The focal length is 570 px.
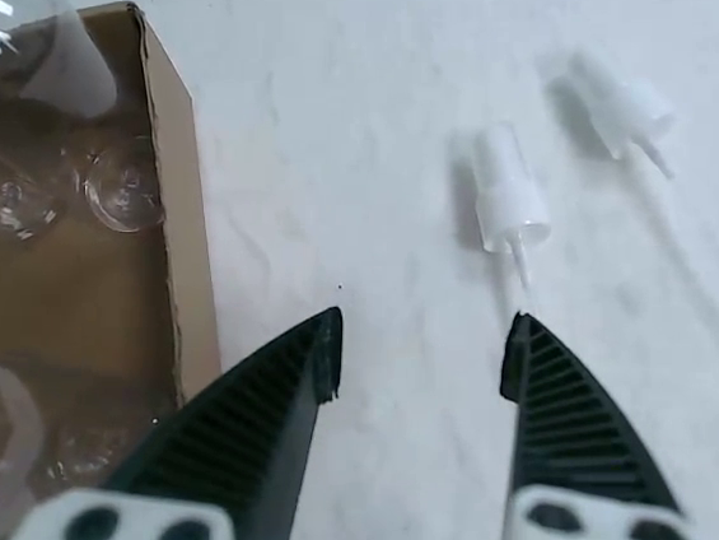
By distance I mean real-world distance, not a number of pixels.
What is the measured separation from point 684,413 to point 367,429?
0.106 meters

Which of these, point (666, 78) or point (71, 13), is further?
point (666, 78)

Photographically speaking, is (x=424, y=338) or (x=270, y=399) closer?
(x=270, y=399)

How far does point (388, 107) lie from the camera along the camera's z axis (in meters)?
0.235

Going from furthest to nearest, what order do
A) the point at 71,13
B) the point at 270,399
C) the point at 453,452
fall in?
the point at 453,452 → the point at 71,13 → the point at 270,399

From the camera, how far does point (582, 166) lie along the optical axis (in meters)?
0.219

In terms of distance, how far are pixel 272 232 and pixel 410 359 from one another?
72 mm

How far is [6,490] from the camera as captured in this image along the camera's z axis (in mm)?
115

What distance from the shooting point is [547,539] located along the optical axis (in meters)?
0.072

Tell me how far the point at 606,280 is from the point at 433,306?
6.3cm

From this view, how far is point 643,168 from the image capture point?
0.216m

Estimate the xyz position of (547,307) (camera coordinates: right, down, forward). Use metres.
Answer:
(0.067, 0.013, 0.203)

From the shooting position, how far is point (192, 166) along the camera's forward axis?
0.218 meters

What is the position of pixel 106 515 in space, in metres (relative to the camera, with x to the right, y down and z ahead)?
(-0.032, 0.031, 0.075)

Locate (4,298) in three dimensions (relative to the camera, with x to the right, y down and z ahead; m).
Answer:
(-0.132, 0.011, 0.220)

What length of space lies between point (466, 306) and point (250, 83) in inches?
5.18

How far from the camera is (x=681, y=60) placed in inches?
9.09

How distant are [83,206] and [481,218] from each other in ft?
0.501

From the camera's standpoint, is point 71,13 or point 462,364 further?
point 462,364

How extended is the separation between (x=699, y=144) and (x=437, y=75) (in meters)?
0.106

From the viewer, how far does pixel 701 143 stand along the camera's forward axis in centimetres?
21.8

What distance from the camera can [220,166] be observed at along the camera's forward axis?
23.3 centimetres

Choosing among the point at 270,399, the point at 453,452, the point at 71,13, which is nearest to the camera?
the point at 270,399
